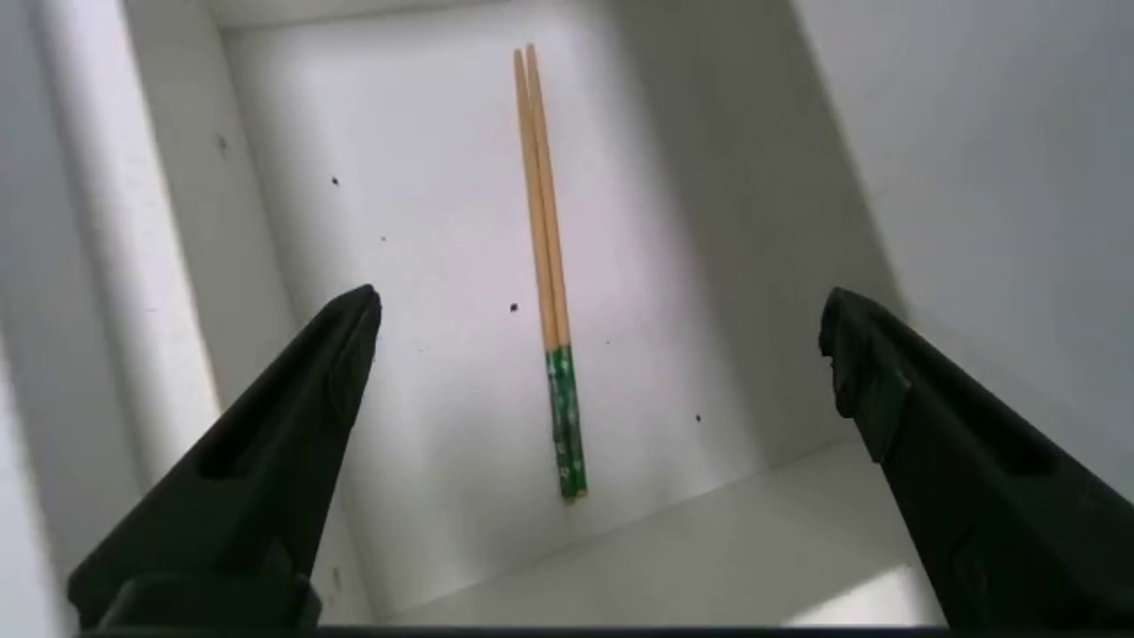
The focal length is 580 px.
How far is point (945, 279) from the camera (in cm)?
13.5
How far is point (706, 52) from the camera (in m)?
0.341
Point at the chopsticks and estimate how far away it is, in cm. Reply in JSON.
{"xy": [553, 284], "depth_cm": 30.1}
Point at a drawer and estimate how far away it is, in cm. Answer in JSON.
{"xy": [107, 266], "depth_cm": 12.5}
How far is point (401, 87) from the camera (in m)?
0.300
